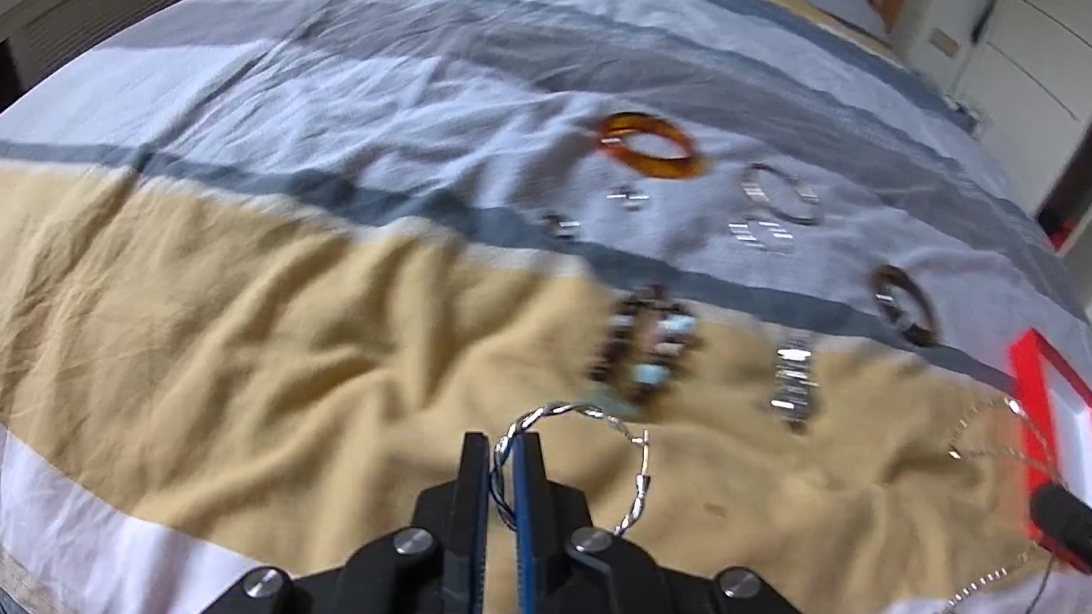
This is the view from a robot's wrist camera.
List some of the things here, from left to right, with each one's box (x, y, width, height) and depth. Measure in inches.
1. silver ring: [543, 212, 39, 30]; 10.4 in
2. beaded bracelet: [588, 284, 109, 123]; 8.8 in
3. amber bangle: [596, 113, 109, 66]; 13.1 in
4. silver ring: [606, 185, 43, 27]; 11.3 in
5. silver ring: [728, 213, 66, 40]; 11.4 in
6. silver ring: [742, 162, 81, 64]; 12.7 in
7. silver bracelet: [770, 332, 47, 97]; 8.5 in
8. dark brown bangle: [870, 264, 70, 83]; 11.4 in

